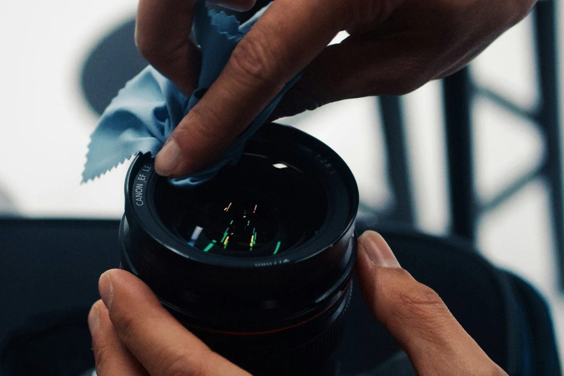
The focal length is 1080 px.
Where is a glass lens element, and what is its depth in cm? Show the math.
Location: (246, 209)
Opposite edges: (160, 214), (326, 202)
Size in the image = √((326 - 160)² + (214 - 202)²) = 166 px
Physical size ≈ 6.1 cm
Distance = focal length · physical size / size in the image = 1080 · 6.1 / 166 = 39.7 cm
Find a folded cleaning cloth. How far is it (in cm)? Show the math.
Location: (169, 104)
Opposite edges: (82, 180), (266, 7)
Size in the image = √((266 - 82)² + (180 - 7)²) = 253 px
Physical size ≈ 9.2 cm
Distance = focal length · physical size / size in the image = 1080 · 9.2 / 253 = 39.3 cm
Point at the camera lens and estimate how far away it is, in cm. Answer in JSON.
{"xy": [253, 256], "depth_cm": 36.6}
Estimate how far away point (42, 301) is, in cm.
52.0
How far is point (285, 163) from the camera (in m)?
0.400
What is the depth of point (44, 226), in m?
0.541
